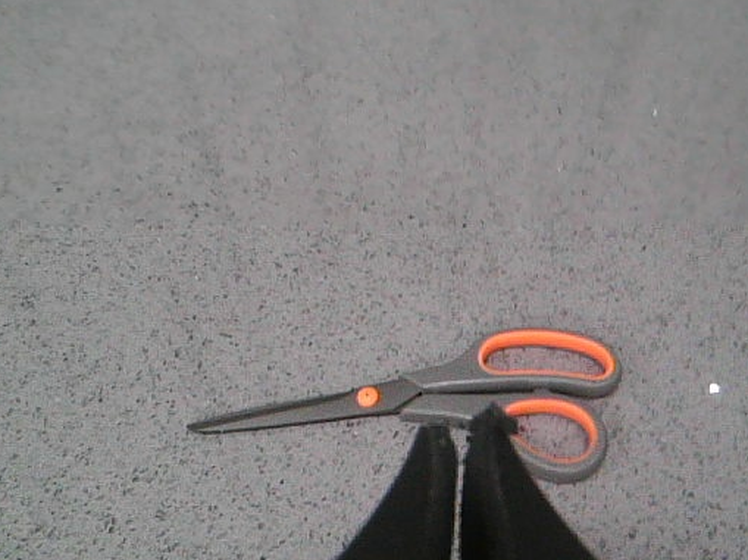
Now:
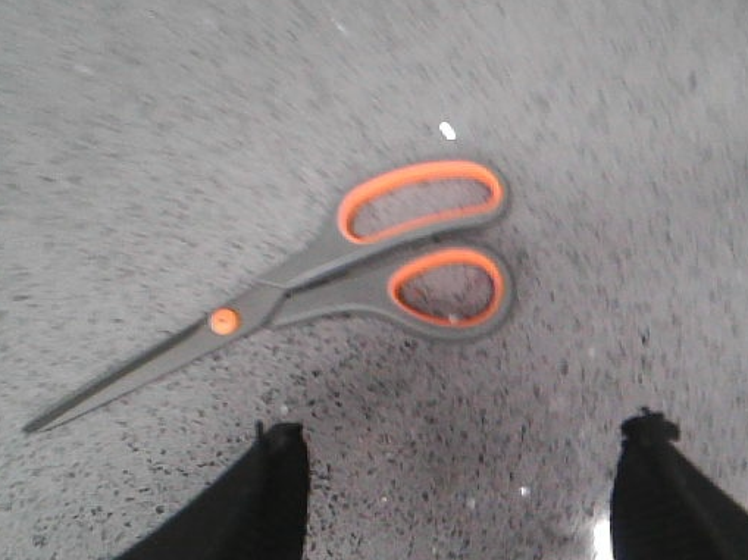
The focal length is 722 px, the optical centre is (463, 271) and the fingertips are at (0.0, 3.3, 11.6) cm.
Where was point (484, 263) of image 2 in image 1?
[585, 422]
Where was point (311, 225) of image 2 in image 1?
[454, 351]
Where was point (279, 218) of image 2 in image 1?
[432, 340]
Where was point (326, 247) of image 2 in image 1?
[462, 370]
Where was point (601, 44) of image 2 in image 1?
[720, 294]
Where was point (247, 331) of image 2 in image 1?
[381, 411]
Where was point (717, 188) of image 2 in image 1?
out of view
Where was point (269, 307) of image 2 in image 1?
[404, 398]
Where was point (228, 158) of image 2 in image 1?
[409, 287]
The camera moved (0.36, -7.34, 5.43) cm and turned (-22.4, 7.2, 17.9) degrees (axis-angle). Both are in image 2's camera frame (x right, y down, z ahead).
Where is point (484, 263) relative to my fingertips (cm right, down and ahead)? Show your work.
Match in image 1: (585, 422)
Lens distortion: small
Without the rotation = (585, 422) rotated by (22.4, -7.2, -17.9) degrees = (490, 110)
Shift in y = 110 - 263 = -153 px
Pixels from centre = 110 - 271 = -161 px
Depth = (focal length * move down - pixels from centre * move ahead) / shift = (722 * (-7.34) - (-161) * 5.43) / (-153) = (-5299.48 - (-874.23)) / (-153) = -4425.25 / (-153) = 28.9 cm
Right of the camera = (x - centre x) * depth / focal length = (484 - 463) * 28.9 / 722 = 0.8 cm
Down from the camera = (y - centre y) * depth / focal length = (263 - 271) * 28.9 / 722 = -0.3 cm
From the fingertips = (right, down, depth) - fingertips = (0.8, -0.3, 28.9) - (0.0, 3.3, 11.6) = (0.8, -3.6, 17.3) cm
Between the fingers? no
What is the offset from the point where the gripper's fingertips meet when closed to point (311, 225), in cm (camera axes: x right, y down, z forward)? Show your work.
Match in image 1: (454, 351)
Lens distortion: small
Without the rotation = (454, 351) rotated by (22.4, -7.2, -17.9) degrees = (342, 81)
Shift in y = 81 - 225 = -144 px
Pixels from centre = 81 - 271 = -190 px
Depth = (focal length * move down - pixels from centre * move ahead) / shift = (722 * (-7.34) - (-190) * 5.43) / (-144) = (-5299.48 - (-1031.7)) / (-144) = -4267.78 / (-144) = 29.6 cm
Right of the camera = (x - centre x) * depth / focal length = (311 - 463) * 29.6 / 722 = -6.2 cm
Down from the camera = (y - centre y) * depth / focal length = (225 - 271) * 29.6 / 722 = -1.9 cm
From the fingertips = (right, down, depth) - fingertips = (-6.2, -1.9, 29.6) - (0.0, 3.3, 11.6) = (-6.2, -5.2, 18.0) cm
Between the fingers? no
